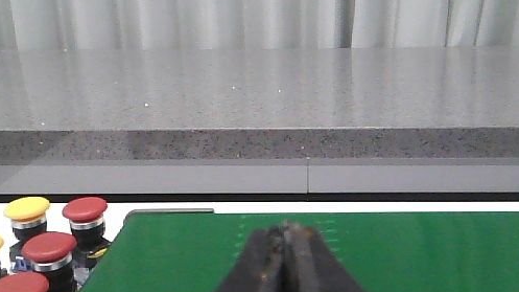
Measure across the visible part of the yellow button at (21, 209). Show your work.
Physical size ≈ 3.4 cm
Opposite edges: (5, 209), (46, 209)
Size in the image = 46 - 5 = 41 px
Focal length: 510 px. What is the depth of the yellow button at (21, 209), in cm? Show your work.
Depth = focal length × physical size / size in the image = 510 × 3.4 / 41 = 42.3 cm
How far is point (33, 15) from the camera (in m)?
1.018
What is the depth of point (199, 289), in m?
0.347
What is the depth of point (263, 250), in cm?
10.5
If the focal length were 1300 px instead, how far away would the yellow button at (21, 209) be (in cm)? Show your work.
Depth = focal length × physical size / size in the image = 1300 × 3.4 / 41 = 107.8 cm
